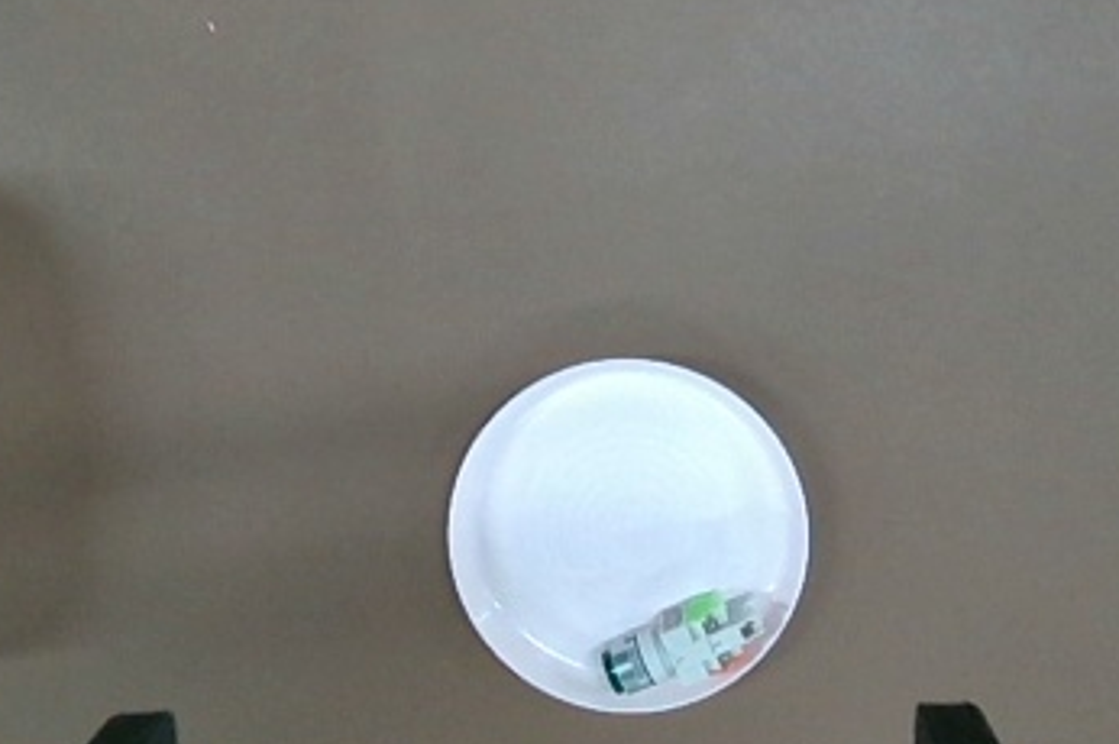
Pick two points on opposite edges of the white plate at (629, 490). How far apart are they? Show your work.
Physical span: about 18.3 cm
Edges: (451, 535), (806, 535)
Span in the image = 806 - 451 = 355 px
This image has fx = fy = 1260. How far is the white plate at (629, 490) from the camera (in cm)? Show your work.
Depth = focal length * physical span / span in the image = 1260 * 18.3 / 355 = 65.0 cm
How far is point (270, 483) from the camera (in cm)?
66.3
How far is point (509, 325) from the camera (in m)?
0.652
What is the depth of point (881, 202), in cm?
63.8
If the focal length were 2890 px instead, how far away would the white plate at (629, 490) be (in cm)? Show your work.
Depth = focal length * physical span / span in the image = 2890 * 18.3 / 355 = 149.0 cm
